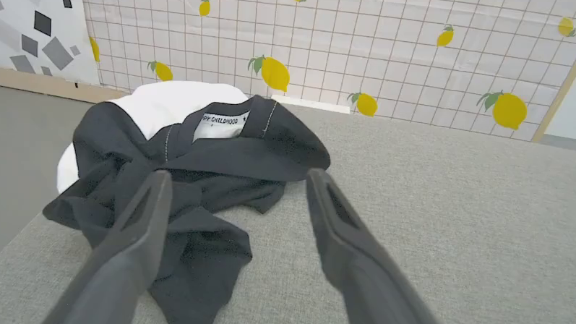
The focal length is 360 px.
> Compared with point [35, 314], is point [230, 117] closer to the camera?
no
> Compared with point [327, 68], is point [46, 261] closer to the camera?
yes
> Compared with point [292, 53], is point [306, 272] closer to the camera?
yes
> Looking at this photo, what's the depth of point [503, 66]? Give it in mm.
910 mm
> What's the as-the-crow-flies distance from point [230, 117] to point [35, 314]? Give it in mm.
219 mm
